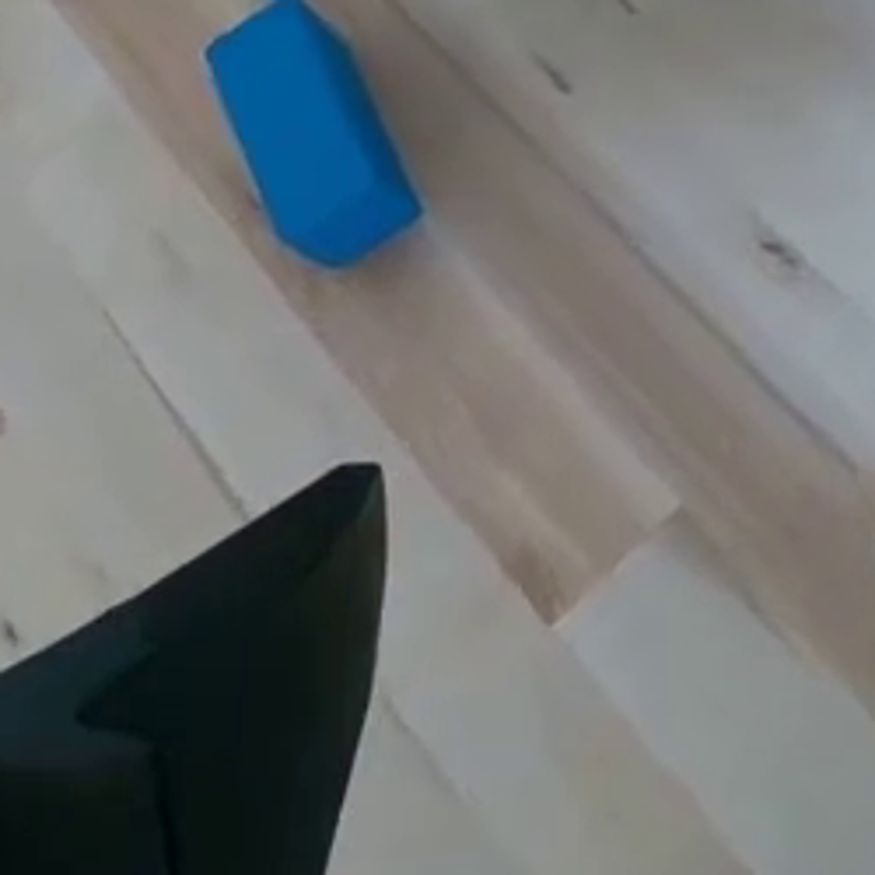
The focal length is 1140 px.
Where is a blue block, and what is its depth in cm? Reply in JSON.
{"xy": [337, 197], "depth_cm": 27.9}
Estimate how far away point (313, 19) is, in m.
0.299
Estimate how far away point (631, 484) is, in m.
0.276
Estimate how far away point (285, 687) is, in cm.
7.6
